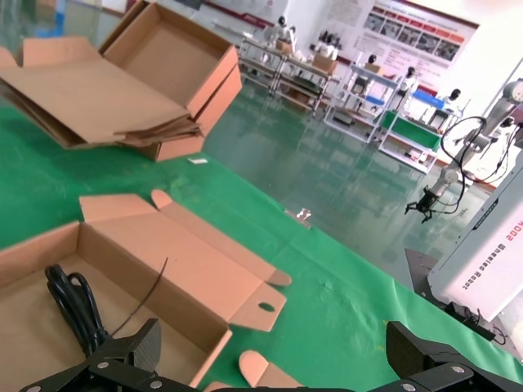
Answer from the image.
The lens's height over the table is 35.2 centimeters.
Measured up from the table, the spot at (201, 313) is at 4.4 centimeters.
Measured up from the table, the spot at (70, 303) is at 3.8 centimeters.
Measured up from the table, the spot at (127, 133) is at 11.9 centimeters.
